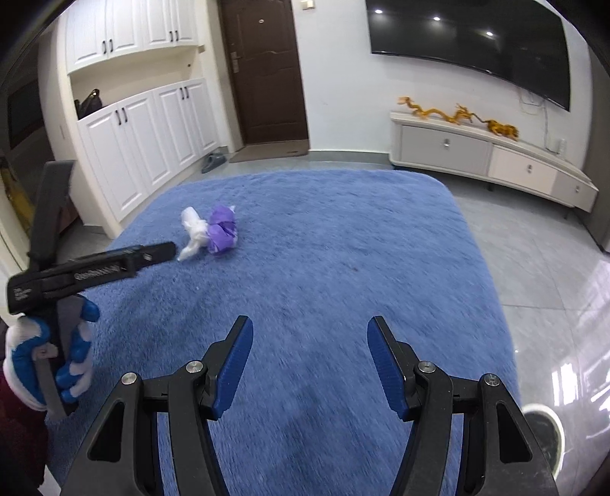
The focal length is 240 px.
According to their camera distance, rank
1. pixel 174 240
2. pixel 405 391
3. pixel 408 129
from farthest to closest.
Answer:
pixel 408 129
pixel 174 240
pixel 405 391

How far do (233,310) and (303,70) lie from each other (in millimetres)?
1709

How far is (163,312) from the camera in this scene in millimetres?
210

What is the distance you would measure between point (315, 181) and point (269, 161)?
5.653 ft

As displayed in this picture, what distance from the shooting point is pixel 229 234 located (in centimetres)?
26.3

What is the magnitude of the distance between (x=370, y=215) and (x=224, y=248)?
0.182m

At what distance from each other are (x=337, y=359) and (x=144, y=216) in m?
0.453

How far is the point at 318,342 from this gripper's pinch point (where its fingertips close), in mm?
54

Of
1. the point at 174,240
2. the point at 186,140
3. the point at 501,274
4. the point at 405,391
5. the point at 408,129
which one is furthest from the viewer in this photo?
the point at 186,140

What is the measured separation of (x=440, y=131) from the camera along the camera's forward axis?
1039mm

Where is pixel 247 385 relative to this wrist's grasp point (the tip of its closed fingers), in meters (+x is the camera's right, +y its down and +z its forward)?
(-0.048, 0.058, 0.024)

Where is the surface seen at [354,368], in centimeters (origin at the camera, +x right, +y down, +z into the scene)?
(3.2, 7.9, 15.6)

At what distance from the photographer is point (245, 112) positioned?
2.152m

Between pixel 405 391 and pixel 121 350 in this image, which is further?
pixel 121 350

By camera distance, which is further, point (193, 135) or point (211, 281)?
point (193, 135)

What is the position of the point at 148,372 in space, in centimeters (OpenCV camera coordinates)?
(-14.8, 10.3, 15.9)

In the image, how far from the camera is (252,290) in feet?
0.725

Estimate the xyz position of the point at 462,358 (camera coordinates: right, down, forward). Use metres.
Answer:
(0.119, 0.077, 0.144)

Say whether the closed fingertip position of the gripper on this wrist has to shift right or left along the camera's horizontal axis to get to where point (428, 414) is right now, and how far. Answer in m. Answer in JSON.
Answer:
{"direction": "right", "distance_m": 0.034}

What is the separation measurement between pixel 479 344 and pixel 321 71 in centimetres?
171.9

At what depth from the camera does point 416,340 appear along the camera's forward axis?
164 millimetres

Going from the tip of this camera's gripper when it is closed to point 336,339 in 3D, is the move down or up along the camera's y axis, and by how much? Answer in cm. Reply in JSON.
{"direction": "down", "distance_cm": 2.6}

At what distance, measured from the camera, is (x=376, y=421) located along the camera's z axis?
12.5 centimetres

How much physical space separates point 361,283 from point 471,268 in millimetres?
123

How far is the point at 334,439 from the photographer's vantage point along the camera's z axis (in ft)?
0.394

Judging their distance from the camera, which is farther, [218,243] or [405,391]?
[218,243]

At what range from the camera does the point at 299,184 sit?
0.366m
